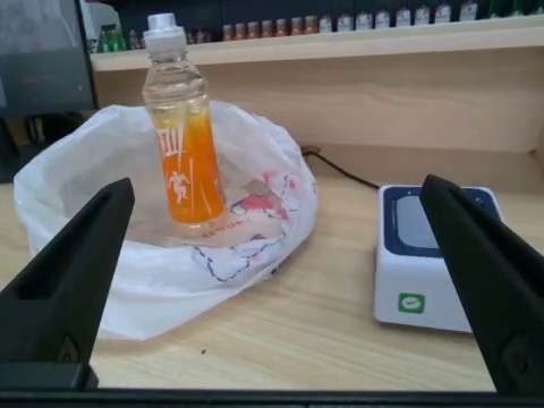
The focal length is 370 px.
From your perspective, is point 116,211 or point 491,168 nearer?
point 116,211

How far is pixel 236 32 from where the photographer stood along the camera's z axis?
1917 mm

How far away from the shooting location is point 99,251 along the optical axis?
0.092m

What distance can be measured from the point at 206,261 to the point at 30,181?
0.614ft

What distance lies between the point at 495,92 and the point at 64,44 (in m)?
0.667

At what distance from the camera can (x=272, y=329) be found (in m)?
0.303

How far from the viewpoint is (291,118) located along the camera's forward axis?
2.157 feet

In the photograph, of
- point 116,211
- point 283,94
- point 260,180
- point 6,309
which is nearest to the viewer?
point 6,309

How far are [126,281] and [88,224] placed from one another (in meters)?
0.245

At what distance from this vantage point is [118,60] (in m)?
0.606

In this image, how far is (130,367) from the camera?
282mm

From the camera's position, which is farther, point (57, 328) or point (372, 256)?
point (372, 256)

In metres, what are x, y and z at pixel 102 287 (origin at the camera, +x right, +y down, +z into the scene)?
(-0.044, 0.022, 0.095)

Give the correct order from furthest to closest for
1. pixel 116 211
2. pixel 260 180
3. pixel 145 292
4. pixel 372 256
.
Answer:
pixel 260 180
pixel 372 256
pixel 145 292
pixel 116 211

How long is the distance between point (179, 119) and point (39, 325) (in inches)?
12.73

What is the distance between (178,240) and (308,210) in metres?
0.152

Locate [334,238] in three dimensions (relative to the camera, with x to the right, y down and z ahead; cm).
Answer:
(6.6, 3.7, 39.8)

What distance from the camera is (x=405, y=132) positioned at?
1.966ft

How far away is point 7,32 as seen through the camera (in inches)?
23.65

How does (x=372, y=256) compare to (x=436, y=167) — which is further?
(x=436, y=167)

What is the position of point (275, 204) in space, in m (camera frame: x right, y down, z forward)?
(0.004, 0.001, 0.458)

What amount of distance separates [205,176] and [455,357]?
0.283 m

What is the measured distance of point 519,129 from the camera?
1.756ft
